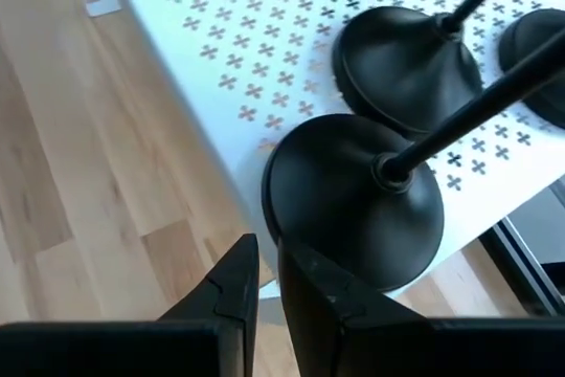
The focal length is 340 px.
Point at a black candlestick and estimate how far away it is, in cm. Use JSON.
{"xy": [405, 67], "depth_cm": 14.0}
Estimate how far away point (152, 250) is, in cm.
26.3
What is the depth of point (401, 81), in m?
0.14
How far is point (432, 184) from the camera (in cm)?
12.5
